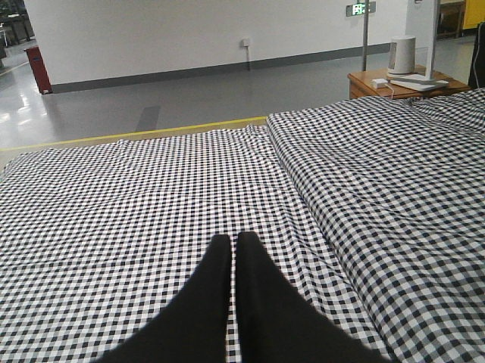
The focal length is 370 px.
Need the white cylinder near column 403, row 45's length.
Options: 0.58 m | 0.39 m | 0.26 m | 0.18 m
0.18 m
